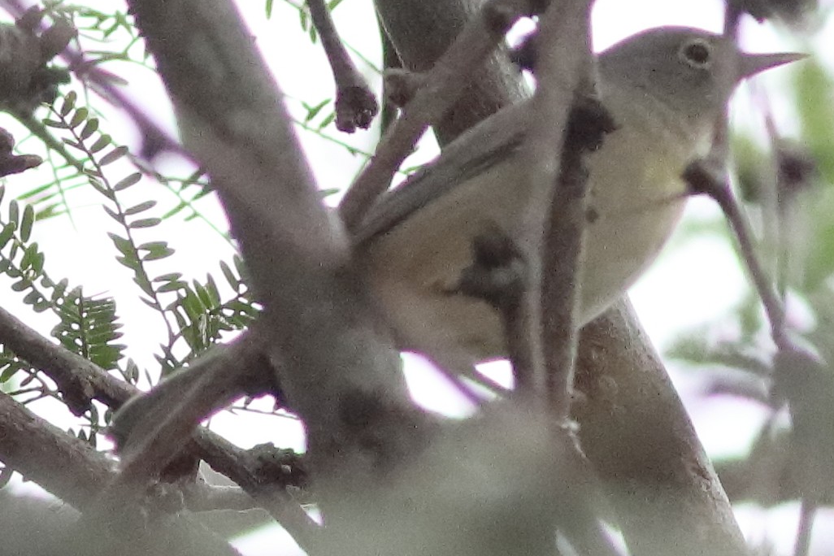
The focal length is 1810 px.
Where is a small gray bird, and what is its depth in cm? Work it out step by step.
Pixel: (494, 190)
Endpoints: (381, 307), (795, 54)
Apparent size = sqrt((795 - 381)^2 + (307 - 54)^2) = 485 px
Physical size: about 6.5 cm
Distance from the camera = focal length * physical size / apparent size = 1810 * 6.5 / 485 = 24.3 cm
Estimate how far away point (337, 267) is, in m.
0.161
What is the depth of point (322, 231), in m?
0.160
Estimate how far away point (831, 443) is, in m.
0.139
